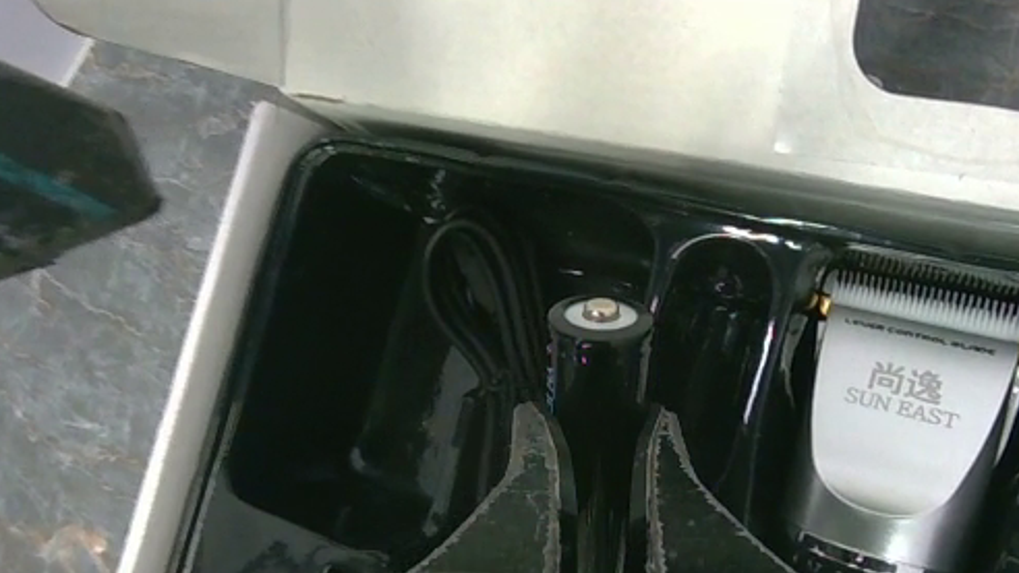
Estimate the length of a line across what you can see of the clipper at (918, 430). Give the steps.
Physical size ~ 3.6 cm
Edges: (810, 410), (1002, 447)
Apparent size = sqrt((1002 - 810)**2 + (447 - 410)**2) = 196 px
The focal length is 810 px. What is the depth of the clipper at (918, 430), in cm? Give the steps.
Distance = focal length * physical size / apparent size = 810 * 3.6 / 196 = 14.9 cm
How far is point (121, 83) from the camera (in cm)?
32.7
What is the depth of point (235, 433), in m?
0.207
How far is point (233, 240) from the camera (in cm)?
20.8
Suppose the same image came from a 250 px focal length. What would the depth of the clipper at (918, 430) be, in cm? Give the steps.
Distance = focal length * physical size / apparent size = 250 * 3.6 / 196 = 4.6 cm
